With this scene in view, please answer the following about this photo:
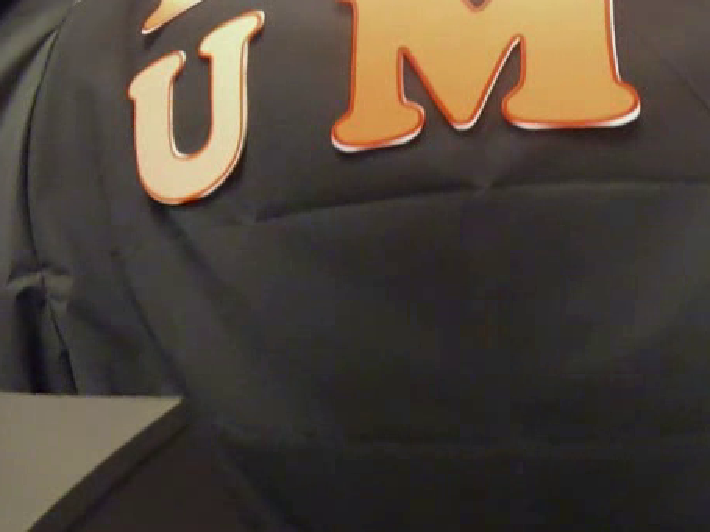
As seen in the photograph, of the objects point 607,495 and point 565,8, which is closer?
point 565,8

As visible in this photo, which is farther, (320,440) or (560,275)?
(320,440)

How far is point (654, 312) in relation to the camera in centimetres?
50.2

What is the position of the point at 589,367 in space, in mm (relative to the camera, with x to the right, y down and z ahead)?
(282, 140, 548)

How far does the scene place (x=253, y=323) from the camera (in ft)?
2.497

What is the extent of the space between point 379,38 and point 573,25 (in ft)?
0.776

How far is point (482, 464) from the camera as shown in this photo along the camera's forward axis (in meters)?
0.638

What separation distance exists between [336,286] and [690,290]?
1.468 ft

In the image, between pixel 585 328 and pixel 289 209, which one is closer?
pixel 585 328

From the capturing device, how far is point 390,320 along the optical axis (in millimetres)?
652

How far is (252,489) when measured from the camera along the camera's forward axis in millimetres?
874

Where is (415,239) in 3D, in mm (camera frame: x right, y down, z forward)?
(73, -36, 615)

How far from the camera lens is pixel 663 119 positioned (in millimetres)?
465

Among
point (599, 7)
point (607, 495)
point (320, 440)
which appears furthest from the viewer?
point (320, 440)

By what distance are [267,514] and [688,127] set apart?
1003 mm

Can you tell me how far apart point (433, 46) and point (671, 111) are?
11.71 inches

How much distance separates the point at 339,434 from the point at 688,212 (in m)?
0.600

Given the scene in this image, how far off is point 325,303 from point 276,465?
364 mm

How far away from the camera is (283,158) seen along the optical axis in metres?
0.682

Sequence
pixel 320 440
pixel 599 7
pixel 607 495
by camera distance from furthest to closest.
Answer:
pixel 320 440
pixel 607 495
pixel 599 7

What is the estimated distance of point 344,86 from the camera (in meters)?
0.626

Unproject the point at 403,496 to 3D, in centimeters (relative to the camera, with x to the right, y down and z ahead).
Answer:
(5.2, 40.5, 71.4)

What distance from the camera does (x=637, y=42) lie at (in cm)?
46.5
